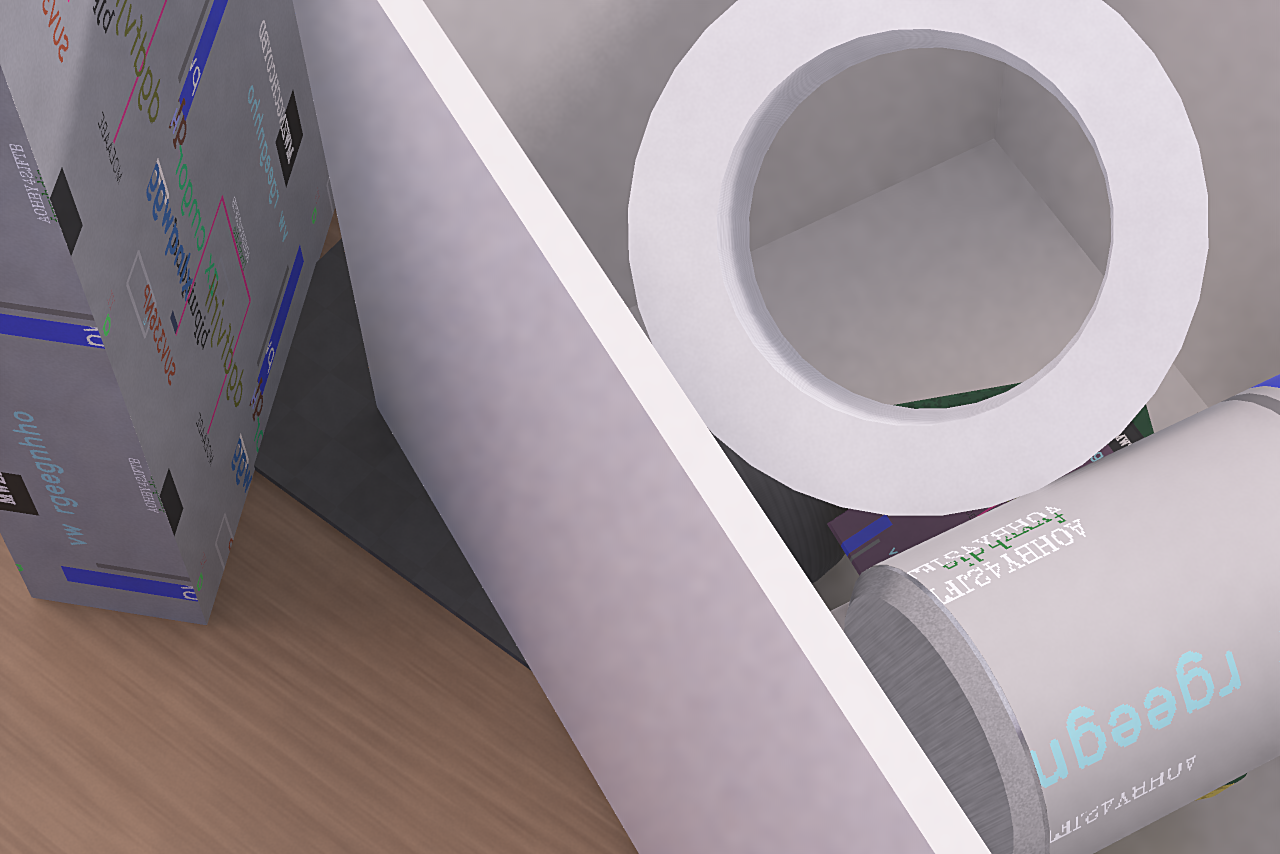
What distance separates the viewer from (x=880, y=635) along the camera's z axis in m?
0.469

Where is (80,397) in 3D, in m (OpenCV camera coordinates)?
(-0.124, -0.007, 0.555)

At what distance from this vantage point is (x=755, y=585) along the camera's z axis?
40.0cm

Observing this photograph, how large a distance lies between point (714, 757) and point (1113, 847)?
160 mm

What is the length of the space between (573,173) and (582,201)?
13 mm

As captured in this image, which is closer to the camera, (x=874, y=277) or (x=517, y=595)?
(x=517, y=595)

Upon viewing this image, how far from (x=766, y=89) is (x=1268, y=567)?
0.428ft

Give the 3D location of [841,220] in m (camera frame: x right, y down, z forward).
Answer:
(0.057, -0.058, 0.702)

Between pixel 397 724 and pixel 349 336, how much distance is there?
117mm

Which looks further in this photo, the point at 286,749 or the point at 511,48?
the point at 286,749

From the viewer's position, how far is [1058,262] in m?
0.693

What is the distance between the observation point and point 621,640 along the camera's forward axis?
515mm

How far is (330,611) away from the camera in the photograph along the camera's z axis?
25.48 inches

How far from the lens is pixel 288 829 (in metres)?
0.616

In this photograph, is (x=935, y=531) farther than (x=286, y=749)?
No

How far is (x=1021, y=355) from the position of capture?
2.222 ft

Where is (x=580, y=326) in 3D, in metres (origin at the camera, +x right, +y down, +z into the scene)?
(-0.010, -0.017, 0.430)

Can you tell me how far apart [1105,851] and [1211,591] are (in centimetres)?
16.7

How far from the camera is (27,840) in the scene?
61.6cm

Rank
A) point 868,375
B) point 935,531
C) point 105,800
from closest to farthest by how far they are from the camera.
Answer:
point 935,531 < point 105,800 < point 868,375

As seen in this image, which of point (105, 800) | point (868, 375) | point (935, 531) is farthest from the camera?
point (868, 375)

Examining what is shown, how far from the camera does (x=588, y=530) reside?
49.7 centimetres

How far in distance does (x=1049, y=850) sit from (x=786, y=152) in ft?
0.873
